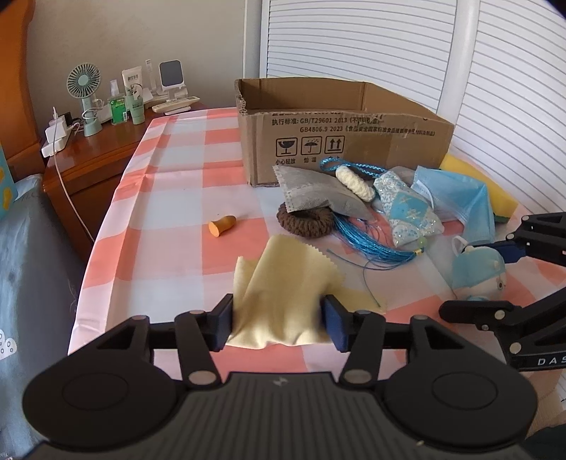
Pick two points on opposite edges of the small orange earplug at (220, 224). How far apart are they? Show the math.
Real size ≈ 2.4 cm
Endpoints: (210, 232), (233, 215)
Apparent size = √((233 - 210)² + (232 - 215)²) = 29 px
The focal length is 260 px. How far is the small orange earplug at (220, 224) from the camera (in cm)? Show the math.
Distance = focal length · real size / apparent size = 260 · 2.4 / 29 = 21.5 cm
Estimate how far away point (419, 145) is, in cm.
25.4
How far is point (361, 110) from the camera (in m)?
0.455
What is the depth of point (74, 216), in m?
0.455
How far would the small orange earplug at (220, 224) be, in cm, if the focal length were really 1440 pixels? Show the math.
Distance = focal length · real size / apparent size = 1440 · 2.4 / 29 = 119.2 cm
